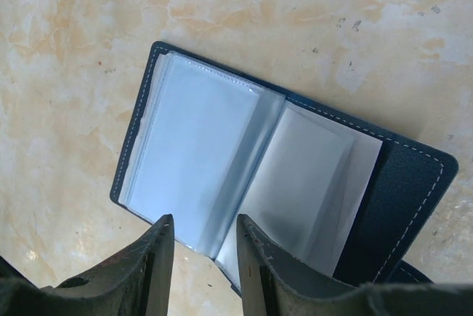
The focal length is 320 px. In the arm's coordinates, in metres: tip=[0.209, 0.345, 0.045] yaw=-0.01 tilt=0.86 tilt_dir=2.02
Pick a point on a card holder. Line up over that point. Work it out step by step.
Card holder: at (415, 170)
Where the gripper would land: (224, 211)
Error right in the picture: about 0.086 m
Error up in the picture: about 0.026 m
Picture right, in the arm's axes = (cos(yaw), sin(yaw)) = (cos(-0.01), sin(-0.01)) = (1.000, -0.010)
Picture up, in the arm's axes = (-sin(yaw), cos(yaw)) = (0.010, 1.000)
Move = error right * picture right + error up * picture up = 0.086 * (1.000, -0.010) + 0.026 * (0.010, 1.000) = (0.086, 0.025) m
Target = tip + move = (0.209, 0.345) + (0.086, 0.025) = (0.295, 0.370) m
Length of the move = sqrt(0.086^2 + 0.025^2) = 0.090 m
Lined up to begin with (within 0.02 m)? 0.090 >= 0.02, so no
